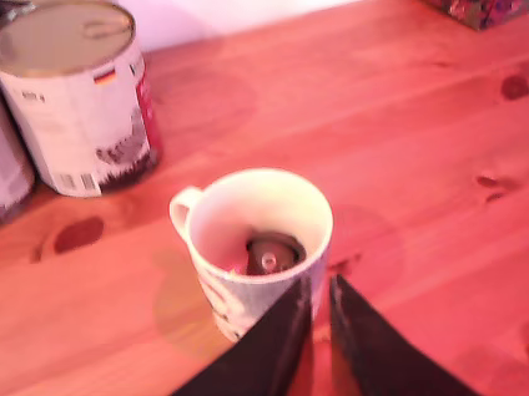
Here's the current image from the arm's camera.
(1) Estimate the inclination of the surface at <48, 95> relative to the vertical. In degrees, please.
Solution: 2
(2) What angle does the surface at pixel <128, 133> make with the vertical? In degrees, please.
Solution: 1
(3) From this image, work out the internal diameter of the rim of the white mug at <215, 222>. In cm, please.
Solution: 7.7
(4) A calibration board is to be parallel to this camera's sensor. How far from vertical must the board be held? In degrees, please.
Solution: 46
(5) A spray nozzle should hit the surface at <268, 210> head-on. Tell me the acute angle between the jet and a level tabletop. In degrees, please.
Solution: 8
